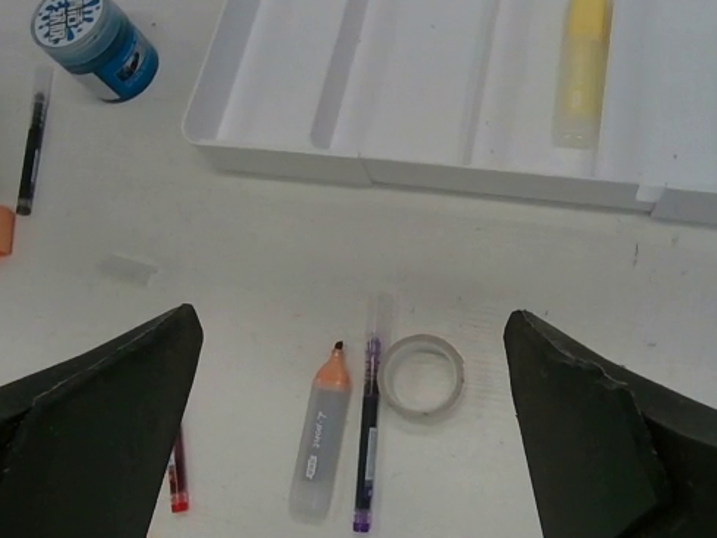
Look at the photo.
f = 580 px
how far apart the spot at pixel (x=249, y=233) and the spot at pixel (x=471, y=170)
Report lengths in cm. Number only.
16.4

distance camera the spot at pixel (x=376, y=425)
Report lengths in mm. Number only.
349

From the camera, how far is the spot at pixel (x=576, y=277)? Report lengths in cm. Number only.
34.8

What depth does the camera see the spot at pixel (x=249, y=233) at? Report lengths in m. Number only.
0.413

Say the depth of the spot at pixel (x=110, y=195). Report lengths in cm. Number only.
45.5

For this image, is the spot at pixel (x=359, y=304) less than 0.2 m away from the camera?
no

